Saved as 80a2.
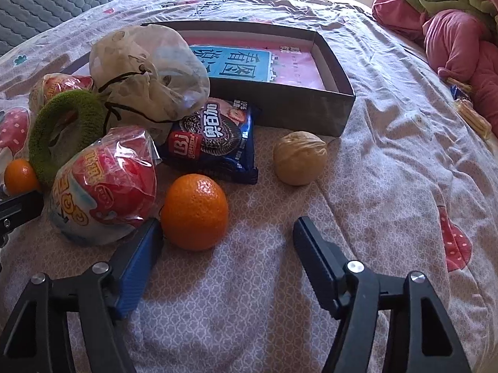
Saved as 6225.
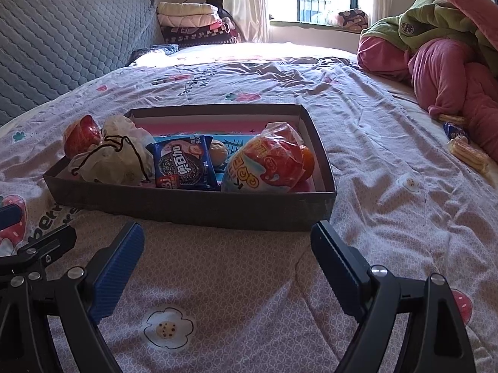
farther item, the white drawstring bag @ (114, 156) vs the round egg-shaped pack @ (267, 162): the white drawstring bag
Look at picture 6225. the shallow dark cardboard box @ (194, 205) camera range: 7 inches
